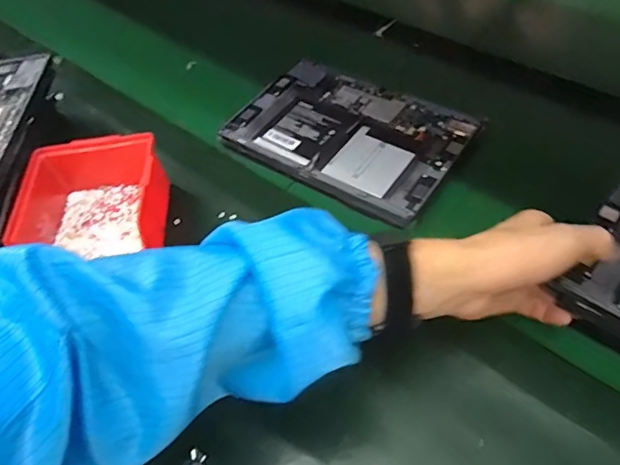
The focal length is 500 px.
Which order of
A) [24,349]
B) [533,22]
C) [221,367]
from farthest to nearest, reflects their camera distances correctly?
[533,22] > [221,367] > [24,349]

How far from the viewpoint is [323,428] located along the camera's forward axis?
37.4 centimetres

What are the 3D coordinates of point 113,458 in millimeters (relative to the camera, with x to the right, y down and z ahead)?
(-106, 122, 273)

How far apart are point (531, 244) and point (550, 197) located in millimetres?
192

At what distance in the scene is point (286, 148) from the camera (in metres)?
0.550

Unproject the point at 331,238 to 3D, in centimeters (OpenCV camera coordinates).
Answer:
(1.3, 0.4, 29.8)

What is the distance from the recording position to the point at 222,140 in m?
0.580

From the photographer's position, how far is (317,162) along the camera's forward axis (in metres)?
0.528

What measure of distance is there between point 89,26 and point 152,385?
2.971ft

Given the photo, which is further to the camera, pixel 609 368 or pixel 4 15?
pixel 4 15

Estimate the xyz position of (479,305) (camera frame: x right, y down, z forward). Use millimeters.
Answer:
(113, 48, 324)

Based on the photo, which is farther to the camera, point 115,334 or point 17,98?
point 17,98

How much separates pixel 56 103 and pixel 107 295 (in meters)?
0.461

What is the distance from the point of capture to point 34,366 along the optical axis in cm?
25.1

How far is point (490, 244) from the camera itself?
313 mm

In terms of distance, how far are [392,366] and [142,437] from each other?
7.71 inches

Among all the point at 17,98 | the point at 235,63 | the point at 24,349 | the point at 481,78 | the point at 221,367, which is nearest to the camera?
the point at 24,349

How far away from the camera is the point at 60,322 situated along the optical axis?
0.793ft

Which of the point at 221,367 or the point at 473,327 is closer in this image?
the point at 221,367

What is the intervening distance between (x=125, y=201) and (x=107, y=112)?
183mm

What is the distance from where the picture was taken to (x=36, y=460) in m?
0.239

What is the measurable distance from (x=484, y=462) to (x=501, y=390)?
5.5 centimetres

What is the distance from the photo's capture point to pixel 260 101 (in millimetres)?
606
